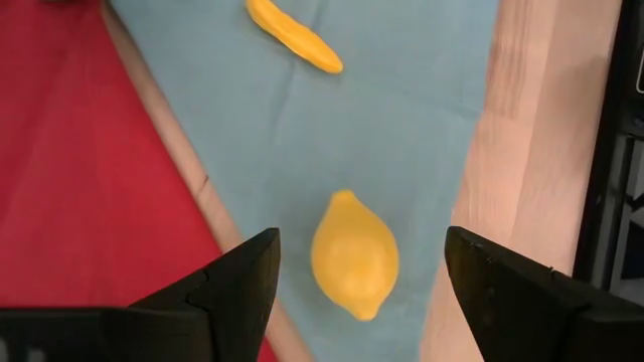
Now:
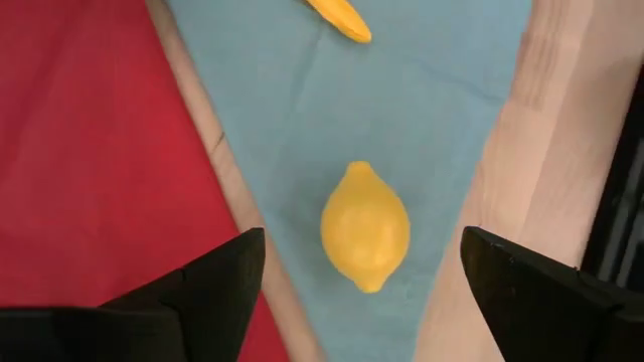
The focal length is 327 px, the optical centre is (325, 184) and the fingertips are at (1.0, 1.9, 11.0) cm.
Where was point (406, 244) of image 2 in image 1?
[395, 270]
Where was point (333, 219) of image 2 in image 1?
[321, 252]
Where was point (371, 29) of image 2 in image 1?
[342, 59]
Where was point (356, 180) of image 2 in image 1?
[341, 209]
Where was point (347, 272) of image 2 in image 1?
[340, 301]
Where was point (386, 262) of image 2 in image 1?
[378, 290]
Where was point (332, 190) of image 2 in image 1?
[319, 221]
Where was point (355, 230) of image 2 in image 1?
[345, 260]
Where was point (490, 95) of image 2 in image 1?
[464, 109]
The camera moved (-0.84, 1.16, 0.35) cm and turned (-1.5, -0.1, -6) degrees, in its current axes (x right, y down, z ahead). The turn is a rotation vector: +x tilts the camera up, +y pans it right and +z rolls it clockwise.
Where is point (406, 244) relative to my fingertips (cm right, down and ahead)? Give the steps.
Match in image 1: (395, 270)
Lens distortion: small
Without the rotation = (395, 270) rotated by (1.5, 0.1, 6) degrees = (386, 268)
Disparity in y = 268 - 244 = 24 px
Pixels from centre = 268 - 184 = 84 px
Depth = (focal length * move down - pixels from centre * move ahead) / disparity = (327 * 1.16 - 84 * 0.35) / 24 = (379.32 - 29.4) / 24 = 349.92 / 24 = 14.6 cm
Right of the camera = (x - centre x) * depth / focal length = (406 - 325) * 14.6 / 327 = 3.6 cm
Down from the camera = (y - centre y) * depth / focal length = (244 - 184) * 14.6 / 327 = 2.7 cm
Offset = (right, down, depth) - fingertips = (3.6, 2.7, 14.6) - (1.0, 1.9, 11.0) = (2.6, 0.8, 3.6) cm
Would the fingertips close on that exact spot? no
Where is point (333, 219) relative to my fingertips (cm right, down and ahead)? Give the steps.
Match in image 1: (321, 252)
Lens distortion: small
Without the rotation = (321, 252) rotated by (1.5, 0.1, 6) degrees = (315, 242)
Disparity in y = 242 - 219 = 23 px
Pixels from centre = 242 - 184 = 58 px
Depth = (focal length * move down - pixels from centre * move ahead) / disparity = (327 * 1.16 - 58 * 0.35) / 23 = (379.32 - 20.3) / 23 = 359.02 / 23 = 15.6 cm
Right of the camera = (x - centre x) * depth / focal length = (333 - 325) * 15.6 / 327 = 0.4 cm
Down from the camera = (y - centre y) * depth / focal length = (219 - 184) * 15.6 / 327 = 1.7 cm
Offset = (right, down, depth) - fingertips = (0.4, 1.7, 15.6) - (1.0, 1.9, 11.0) = (-0.6, -0.2, 4.6) cm
Would the fingertips close on that exact spot? no
